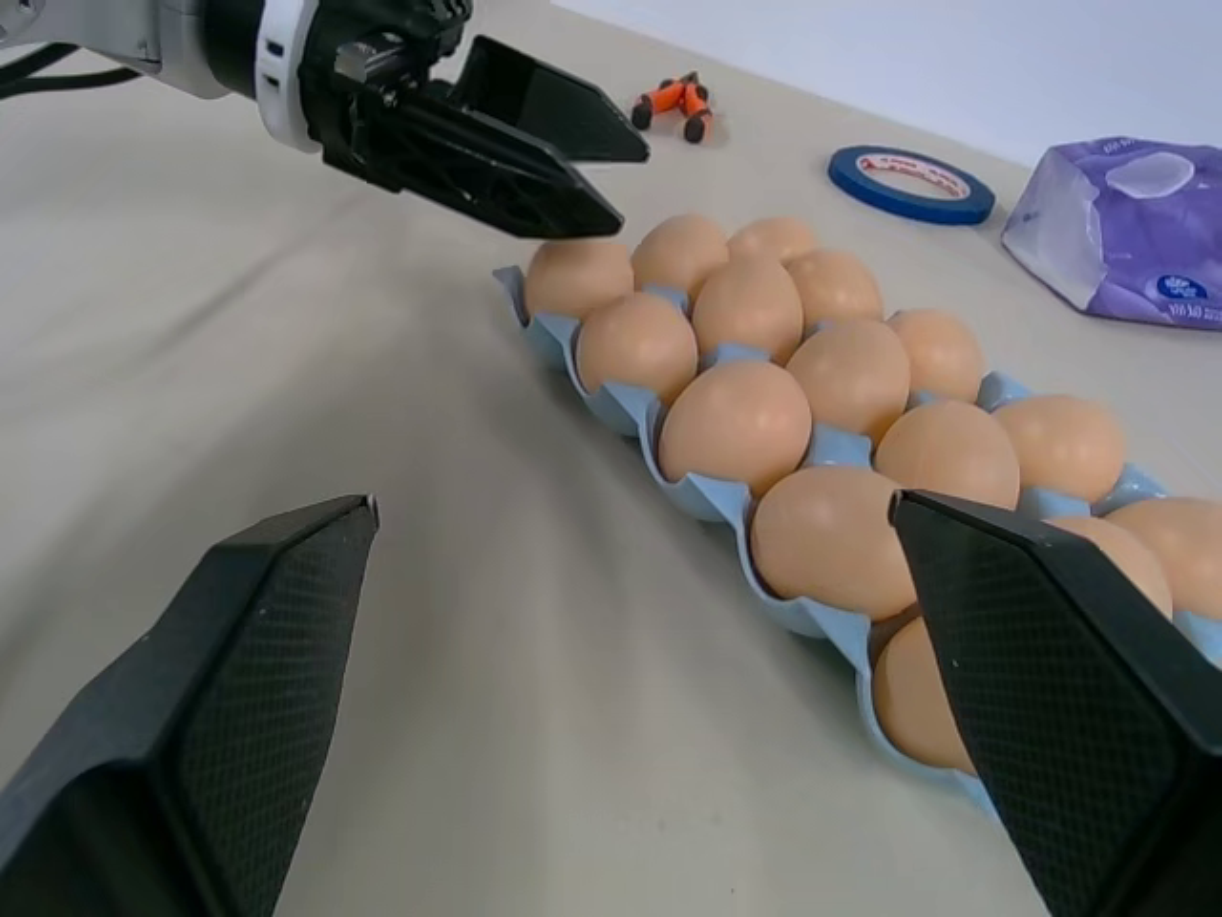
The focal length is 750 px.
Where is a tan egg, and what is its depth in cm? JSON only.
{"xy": [736, 425], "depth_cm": 21.9}
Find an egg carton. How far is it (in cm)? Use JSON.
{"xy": [631, 409], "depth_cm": 23.4}
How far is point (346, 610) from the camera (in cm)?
9.1
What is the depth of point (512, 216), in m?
0.236
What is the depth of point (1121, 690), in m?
0.061
